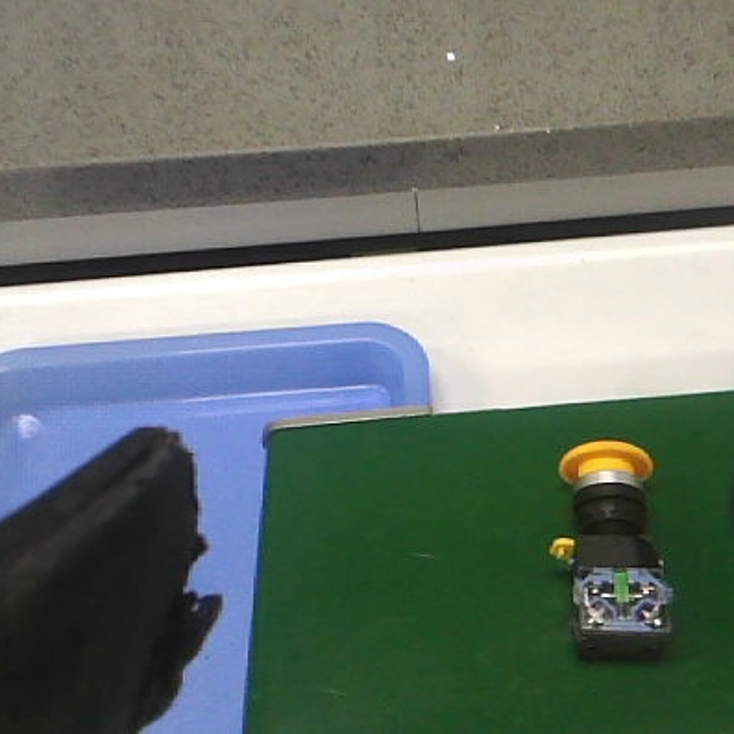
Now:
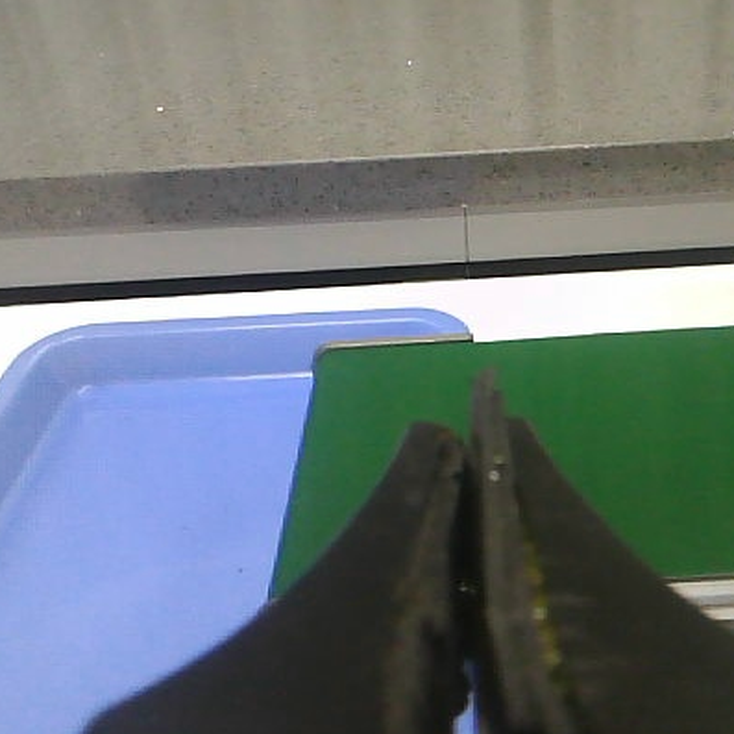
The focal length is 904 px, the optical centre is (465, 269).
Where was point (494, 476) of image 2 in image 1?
on the gripper
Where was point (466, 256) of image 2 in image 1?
[418, 227]
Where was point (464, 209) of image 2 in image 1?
[414, 192]
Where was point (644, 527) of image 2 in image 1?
[608, 680]
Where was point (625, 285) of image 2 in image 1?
[585, 262]
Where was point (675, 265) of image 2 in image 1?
[637, 230]
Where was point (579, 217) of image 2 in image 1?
[538, 191]
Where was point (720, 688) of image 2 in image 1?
on the gripper
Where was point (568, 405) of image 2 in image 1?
[531, 509]
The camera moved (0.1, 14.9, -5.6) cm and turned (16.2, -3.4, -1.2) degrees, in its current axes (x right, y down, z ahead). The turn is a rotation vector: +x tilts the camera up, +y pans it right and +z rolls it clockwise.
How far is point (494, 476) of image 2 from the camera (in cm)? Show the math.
In image 1: it moves with the camera, so can't triangulate
Depth ≈ 9.9 cm
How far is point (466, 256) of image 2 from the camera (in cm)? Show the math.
In image 1: (418, 227)
Lens distortion: small
Corrected for the turn = (418, 227) rotated by (-16.2, 3.4, 1.2) degrees = (470, 486)
Disparity in y = 486 − 256 = 230 px
Pixels from centre = 486 − 269 = 217 px
Depth = (focal length × move down − pixels from centre × move ahead) ÷ disparity = (904 × 14.9 − 217 × (-5.6)) ÷ 230 = (13469.6 − (-1215.2)) ÷ 230 = 14684.8 ÷ 230 = 63.8 cm
